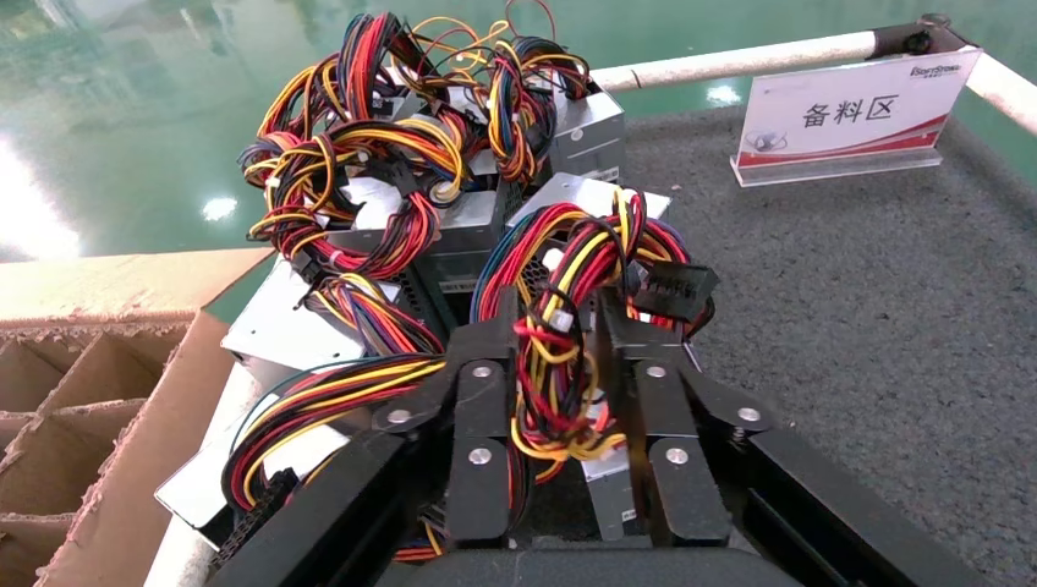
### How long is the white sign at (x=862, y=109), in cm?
19.4 cm

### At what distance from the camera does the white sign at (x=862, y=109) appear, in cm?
50.7 cm

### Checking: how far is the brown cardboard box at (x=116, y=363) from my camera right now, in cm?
45.3 cm

